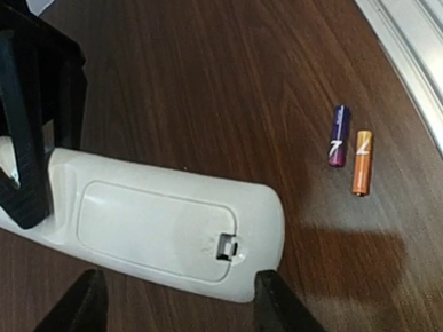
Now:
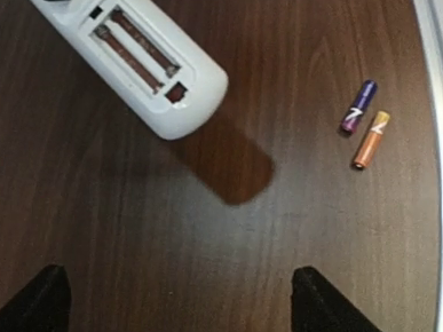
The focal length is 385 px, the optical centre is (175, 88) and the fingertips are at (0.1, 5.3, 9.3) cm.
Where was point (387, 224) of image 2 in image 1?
[409, 237]
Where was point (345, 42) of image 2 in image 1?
[305, 78]
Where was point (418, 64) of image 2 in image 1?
[381, 62]
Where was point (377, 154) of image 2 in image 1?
[373, 173]
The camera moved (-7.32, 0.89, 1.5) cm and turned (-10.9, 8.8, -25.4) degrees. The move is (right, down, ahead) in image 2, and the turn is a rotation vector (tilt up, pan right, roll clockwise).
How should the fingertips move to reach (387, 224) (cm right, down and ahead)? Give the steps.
In image 1: (409, 237)
Lens distortion: too large to triangulate
Depth by eye ~ 22.1 cm
Right of the camera ~ 14.2 cm
Down from the camera ~ 9.1 cm
Offset = (right, down, depth) - fingertips = (14.2, 9.1, 22.1) - (0.1, 5.3, 9.3) = (14.1, 3.8, 12.8) cm
Would closing now pinch that exact spot? no
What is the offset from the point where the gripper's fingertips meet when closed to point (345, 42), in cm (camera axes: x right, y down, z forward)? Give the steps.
In image 1: (305, 78)
Lens distortion: too large to triangulate
Depth by eye ~ 29.1 cm
Right of the camera ~ 13.8 cm
Down from the camera ~ -3.7 cm
Offset = (right, down, depth) - fingertips = (13.8, -3.7, 29.1) - (0.1, 5.3, 9.3) = (13.7, -9.0, 19.8) cm
Would closing now pinch that exact spot? no
